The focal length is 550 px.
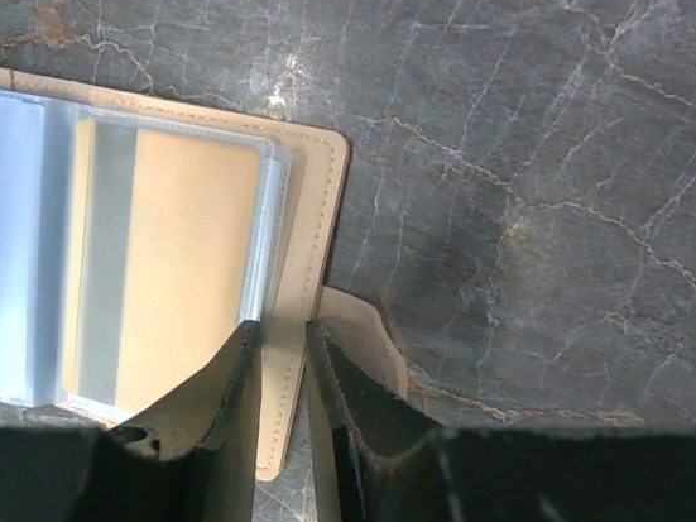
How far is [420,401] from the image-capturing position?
0.503 feet

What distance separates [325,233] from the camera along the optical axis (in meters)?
0.15

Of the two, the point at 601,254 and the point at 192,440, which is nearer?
the point at 192,440

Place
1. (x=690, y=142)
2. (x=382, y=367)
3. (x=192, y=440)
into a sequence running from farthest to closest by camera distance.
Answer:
(x=382, y=367), (x=690, y=142), (x=192, y=440)

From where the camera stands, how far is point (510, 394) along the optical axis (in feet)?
0.49

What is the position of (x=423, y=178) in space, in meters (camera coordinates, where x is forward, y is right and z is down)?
(0.141, 0.019, -0.021)

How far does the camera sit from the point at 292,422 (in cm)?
15.9

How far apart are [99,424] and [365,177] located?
0.12 meters

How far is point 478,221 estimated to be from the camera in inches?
5.56

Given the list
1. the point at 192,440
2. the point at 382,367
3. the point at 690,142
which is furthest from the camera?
the point at 382,367

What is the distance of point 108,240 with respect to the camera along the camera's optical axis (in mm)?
154

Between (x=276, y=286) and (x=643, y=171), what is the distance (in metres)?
0.09

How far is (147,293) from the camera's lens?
15.5 cm

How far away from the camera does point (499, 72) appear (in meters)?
0.13

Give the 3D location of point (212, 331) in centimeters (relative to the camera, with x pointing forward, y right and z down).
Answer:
(15.4, -3.9, 2.0)

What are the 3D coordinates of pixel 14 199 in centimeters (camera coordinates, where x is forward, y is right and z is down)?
(15.0, -9.8, -1.8)

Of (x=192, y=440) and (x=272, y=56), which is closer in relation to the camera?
(x=192, y=440)

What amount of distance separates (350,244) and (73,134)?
0.09 meters

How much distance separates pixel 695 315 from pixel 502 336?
1.71 inches

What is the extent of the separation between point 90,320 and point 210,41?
89 mm

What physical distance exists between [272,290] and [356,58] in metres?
0.06

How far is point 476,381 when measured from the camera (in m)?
0.15

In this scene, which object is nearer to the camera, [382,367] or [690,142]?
[690,142]
